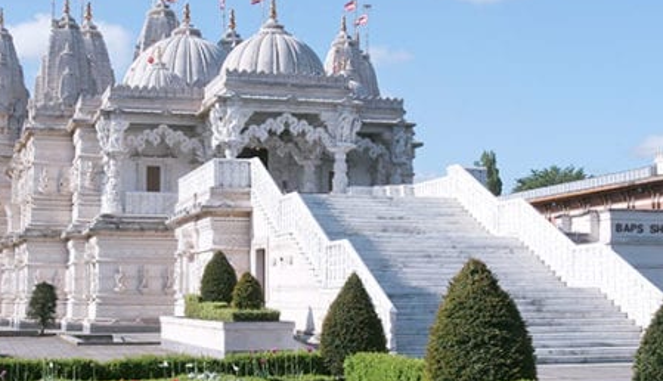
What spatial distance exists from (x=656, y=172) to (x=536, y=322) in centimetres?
1764

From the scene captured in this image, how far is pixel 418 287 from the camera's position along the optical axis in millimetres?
24785

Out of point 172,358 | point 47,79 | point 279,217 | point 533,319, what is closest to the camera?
point 172,358

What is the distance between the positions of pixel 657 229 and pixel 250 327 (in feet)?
35.5

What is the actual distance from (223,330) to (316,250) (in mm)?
4491

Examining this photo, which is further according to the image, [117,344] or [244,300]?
[117,344]

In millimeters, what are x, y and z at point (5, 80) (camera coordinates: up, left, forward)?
(6921, 20515, 66406)

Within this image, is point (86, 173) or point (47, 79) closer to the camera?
point (86, 173)

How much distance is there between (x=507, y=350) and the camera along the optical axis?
45.8 ft

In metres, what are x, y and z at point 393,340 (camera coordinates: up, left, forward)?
(-3.07, -1.27, 21.84)

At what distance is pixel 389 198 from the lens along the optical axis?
3276 centimetres

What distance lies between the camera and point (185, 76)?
156 feet

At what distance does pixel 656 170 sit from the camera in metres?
39.4

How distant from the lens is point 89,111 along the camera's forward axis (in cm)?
4710

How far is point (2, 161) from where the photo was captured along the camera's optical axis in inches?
2524

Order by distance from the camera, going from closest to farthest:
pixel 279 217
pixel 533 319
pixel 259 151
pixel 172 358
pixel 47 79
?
pixel 172 358 → pixel 533 319 → pixel 279 217 → pixel 259 151 → pixel 47 79

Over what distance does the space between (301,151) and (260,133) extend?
4.94 m

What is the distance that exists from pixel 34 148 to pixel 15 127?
1691 centimetres

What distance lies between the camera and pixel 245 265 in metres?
33.3

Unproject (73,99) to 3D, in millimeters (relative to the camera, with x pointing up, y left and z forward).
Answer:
(4723, 13432, 55005)

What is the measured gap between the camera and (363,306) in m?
19.6

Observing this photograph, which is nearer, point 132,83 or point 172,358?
point 172,358

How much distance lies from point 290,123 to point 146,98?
6.54 metres
